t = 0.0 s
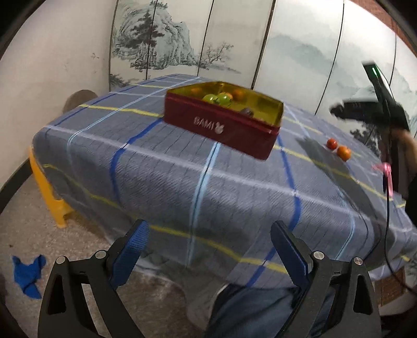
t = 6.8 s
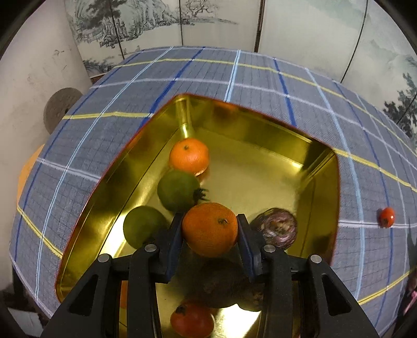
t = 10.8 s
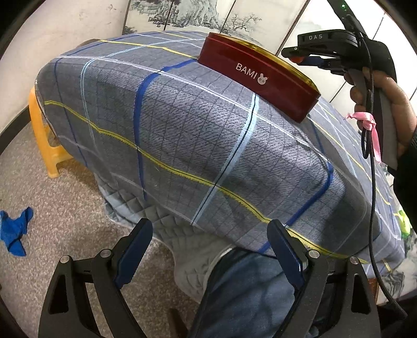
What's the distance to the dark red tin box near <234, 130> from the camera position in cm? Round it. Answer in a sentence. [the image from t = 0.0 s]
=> The z-distance from the camera to the dark red tin box near <234, 130> is 20 cm.
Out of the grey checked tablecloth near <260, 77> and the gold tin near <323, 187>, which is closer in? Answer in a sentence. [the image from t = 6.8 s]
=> Between the grey checked tablecloth near <260, 77> and the gold tin near <323, 187>, the one more in the foreground is the gold tin.
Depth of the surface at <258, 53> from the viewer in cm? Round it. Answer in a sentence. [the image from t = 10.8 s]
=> The surface at <258, 53> appears at a camera distance of 15 cm.
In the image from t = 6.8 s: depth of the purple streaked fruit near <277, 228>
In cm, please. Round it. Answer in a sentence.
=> The purple streaked fruit near <277, 228> lies at roughly 11 cm from the camera.
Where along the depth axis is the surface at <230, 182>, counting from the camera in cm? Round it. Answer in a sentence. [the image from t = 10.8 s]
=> From the look of it, the surface at <230, 182> is 17 cm from the camera.
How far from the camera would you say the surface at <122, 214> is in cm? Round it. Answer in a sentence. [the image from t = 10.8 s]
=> Seen from the camera, the surface at <122, 214> lies at a depth of 51 cm.
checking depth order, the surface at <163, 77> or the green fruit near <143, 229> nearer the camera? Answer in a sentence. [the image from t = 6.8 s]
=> Looking at the surface at <163, 77> and the green fruit near <143, 229>, the camera sits closer to the green fruit near <143, 229>.
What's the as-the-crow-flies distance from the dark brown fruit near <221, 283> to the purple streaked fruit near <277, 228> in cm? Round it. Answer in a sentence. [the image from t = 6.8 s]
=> Taking depth into account, the dark brown fruit near <221, 283> and the purple streaked fruit near <277, 228> are 6 cm apart.
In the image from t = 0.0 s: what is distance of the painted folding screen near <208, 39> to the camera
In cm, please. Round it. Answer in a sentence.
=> The camera is separated from the painted folding screen near <208, 39> by 92 cm.
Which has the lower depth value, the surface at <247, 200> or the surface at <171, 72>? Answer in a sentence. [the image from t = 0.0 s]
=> Comparing the surface at <247, 200> and the surface at <171, 72>, the smaller distance from the camera belongs to the surface at <247, 200>.
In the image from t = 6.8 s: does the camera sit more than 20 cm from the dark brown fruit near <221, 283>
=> No
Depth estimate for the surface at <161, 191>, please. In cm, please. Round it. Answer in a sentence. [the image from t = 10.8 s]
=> Along the camera's viewing axis, the surface at <161, 191> is 23 cm out.
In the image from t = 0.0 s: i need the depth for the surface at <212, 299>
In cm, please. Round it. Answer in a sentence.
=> The camera is separated from the surface at <212, 299> by 24 cm.
